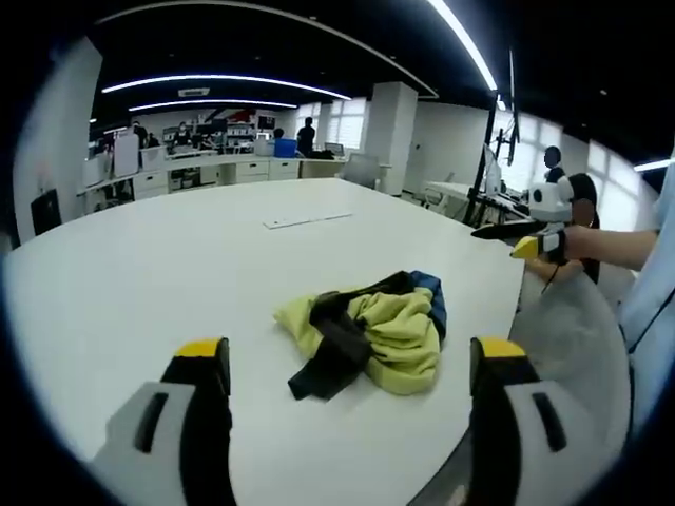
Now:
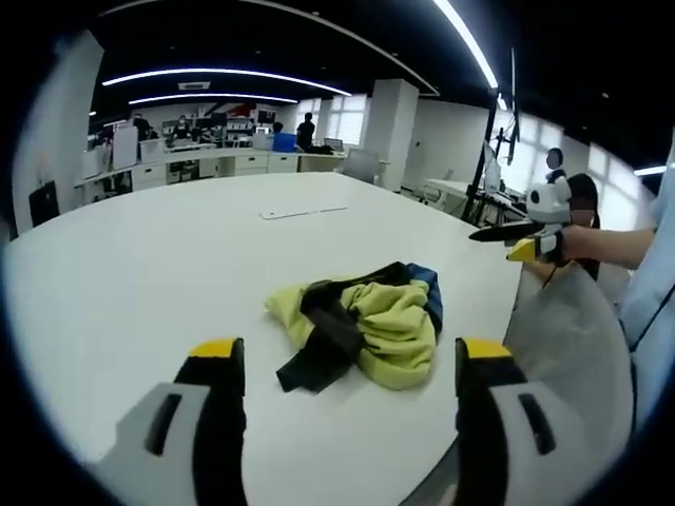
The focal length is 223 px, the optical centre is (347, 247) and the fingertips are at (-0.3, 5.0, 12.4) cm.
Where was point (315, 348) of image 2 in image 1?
[325, 358]
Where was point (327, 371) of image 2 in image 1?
[336, 379]
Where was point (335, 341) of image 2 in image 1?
[344, 350]
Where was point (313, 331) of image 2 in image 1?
[322, 342]
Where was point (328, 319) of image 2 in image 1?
[337, 330]
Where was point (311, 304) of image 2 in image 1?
[320, 315]
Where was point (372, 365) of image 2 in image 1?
[380, 372]
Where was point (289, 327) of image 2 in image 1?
[299, 338]
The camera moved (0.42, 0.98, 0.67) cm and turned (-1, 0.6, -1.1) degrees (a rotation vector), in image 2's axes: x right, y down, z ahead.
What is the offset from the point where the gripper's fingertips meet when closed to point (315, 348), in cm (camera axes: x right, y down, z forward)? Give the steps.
In image 1: (325, 358)
Lens distortion: small
With the camera's turn undone = (325, 358) rotated by (1, -0.6, 1.1) degrees = (321, 353)
Shift in x = 321 - 315 = 6 px, too small to triangulate
Depth ~ 20.8 cm
Right of the camera ~ -3.2 cm
Down from the camera ~ 10.3 cm
Offset = (right, down, depth) - fingertips = (-3.2, 10.3, 20.8) - (-0.3, 5.0, 12.4) = (-2.9, 5.3, 8.4) cm
If I closed now, would that point be between the fingertips? no
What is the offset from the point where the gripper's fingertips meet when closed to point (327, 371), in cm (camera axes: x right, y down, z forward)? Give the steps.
In image 1: (336, 379)
Lens distortion: too large to triangulate
Depth ~ 19.7 cm
Right of the camera ~ -2.0 cm
Down from the camera ~ 12.4 cm
Offset = (right, down, depth) - fingertips = (-2.0, 12.4, 19.7) - (-0.3, 5.0, 12.4) = (-1.7, 7.4, 7.3) cm
If I closed now, would that point be between the fingertips? no
